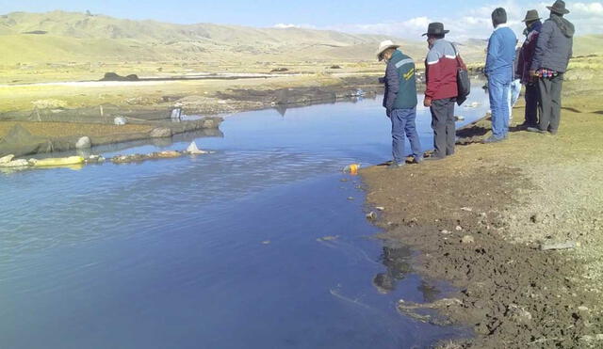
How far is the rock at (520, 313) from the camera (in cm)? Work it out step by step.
Endpoints: (506, 308), (531, 318)
True size: about 19.7 cm
Apparent size = sqrt((531 - 506)^2 + (318 - 308)^2) = 27 px
Focal length: about 510 px
Depth = focal length * true size / apparent size = 510 * 19.7 / 27 = 372.1 cm
